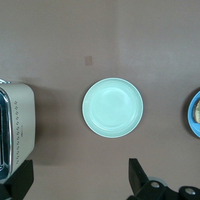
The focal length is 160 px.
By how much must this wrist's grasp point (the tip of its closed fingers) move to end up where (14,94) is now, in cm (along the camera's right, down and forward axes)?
(-19.6, -7.8, 23.1)

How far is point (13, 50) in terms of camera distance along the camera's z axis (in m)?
0.513

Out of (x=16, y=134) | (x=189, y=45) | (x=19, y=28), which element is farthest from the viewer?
(x=189, y=45)

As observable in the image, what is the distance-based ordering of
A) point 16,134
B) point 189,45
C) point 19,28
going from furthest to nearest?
1. point 189,45
2. point 19,28
3. point 16,134

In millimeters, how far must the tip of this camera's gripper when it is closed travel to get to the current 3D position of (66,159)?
442

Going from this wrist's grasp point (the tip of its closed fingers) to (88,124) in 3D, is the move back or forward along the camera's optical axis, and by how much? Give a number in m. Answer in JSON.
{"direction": "forward", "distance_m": 0.369}

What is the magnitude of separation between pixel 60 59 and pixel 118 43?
198 millimetres

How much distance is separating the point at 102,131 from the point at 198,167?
15.04 inches

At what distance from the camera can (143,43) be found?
0.535 metres

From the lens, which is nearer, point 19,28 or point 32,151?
point 19,28

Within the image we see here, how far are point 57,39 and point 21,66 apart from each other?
0.487 ft

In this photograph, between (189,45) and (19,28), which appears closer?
(19,28)

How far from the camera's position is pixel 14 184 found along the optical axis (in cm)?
11.1

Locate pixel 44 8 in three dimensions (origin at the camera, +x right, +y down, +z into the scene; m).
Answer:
(-0.177, -0.291, 0.505)

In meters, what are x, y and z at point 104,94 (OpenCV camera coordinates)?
(0.013, -0.018, 0.538)

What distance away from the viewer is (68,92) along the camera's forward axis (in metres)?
0.540

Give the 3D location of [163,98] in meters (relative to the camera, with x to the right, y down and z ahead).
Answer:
(0.214, -0.005, 0.560)

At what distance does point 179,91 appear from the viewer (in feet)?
1.838

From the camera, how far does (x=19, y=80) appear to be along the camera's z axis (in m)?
0.525

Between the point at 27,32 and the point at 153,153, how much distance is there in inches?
23.42

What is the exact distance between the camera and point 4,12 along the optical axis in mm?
499

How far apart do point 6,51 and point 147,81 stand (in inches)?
18.62

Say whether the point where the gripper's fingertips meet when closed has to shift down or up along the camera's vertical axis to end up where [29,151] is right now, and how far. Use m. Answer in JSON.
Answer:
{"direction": "down", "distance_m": 0.096}

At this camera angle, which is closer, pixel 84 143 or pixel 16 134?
pixel 16 134

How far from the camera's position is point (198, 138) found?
23.00 inches

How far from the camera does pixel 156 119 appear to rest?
22.34 inches

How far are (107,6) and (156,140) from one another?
1.564 feet
